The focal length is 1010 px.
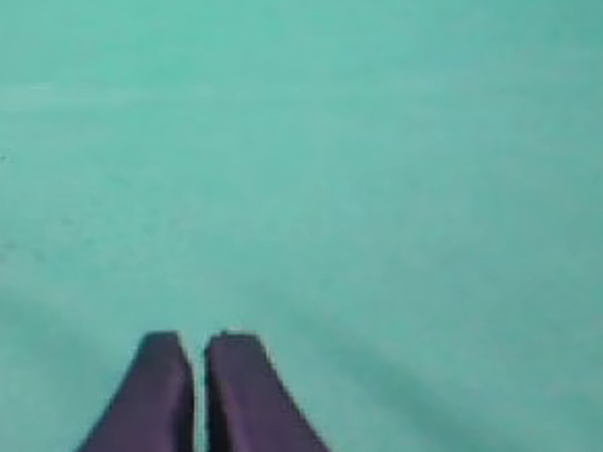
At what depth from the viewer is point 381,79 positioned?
37.9 centimetres

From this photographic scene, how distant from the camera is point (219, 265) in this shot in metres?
0.311

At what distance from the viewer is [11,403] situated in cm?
27.6

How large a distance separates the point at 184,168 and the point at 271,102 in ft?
0.152

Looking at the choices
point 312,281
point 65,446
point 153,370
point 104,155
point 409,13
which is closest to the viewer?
point 153,370

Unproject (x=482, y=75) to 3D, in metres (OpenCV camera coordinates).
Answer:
(0.067, -0.056, 0.380)

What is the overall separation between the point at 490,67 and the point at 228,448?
1.020 feet

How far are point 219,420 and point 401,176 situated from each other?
248 mm

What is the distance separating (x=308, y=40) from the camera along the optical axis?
398mm

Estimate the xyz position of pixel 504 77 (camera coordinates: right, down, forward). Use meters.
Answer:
(0.074, -0.055, 0.379)

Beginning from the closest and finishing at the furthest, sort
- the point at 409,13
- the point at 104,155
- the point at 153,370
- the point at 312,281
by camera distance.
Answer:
the point at 153,370 → the point at 312,281 → the point at 104,155 → the point at 409,13

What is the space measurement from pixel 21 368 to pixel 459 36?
21.3 cm

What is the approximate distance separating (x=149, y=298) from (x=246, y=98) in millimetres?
101

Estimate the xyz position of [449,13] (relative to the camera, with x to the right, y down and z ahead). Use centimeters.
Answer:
(6.0, -8.6, 41.0)

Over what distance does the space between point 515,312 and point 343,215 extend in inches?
2.39

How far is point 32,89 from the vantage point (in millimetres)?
378

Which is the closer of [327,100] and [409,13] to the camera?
[327,100]

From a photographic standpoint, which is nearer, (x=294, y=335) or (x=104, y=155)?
(x=294, y=335)

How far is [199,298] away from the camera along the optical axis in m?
0.302

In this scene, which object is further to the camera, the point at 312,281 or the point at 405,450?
the point at 312,281

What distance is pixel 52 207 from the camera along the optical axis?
331 millimetres

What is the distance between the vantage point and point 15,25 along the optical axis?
41.0 cm

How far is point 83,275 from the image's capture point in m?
0.309
